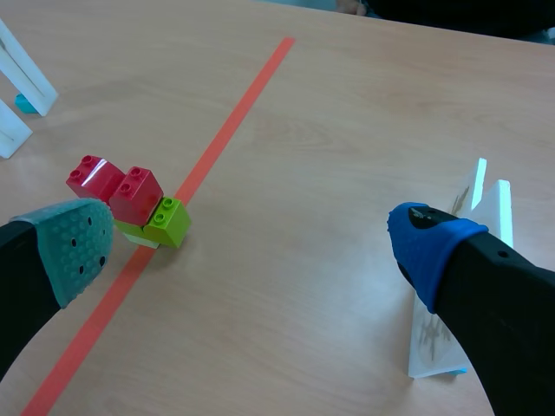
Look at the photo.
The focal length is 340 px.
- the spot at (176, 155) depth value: 42 centimeters
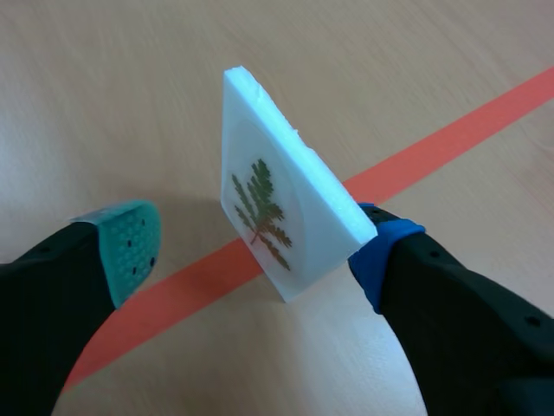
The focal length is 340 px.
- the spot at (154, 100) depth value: 19 centimeters
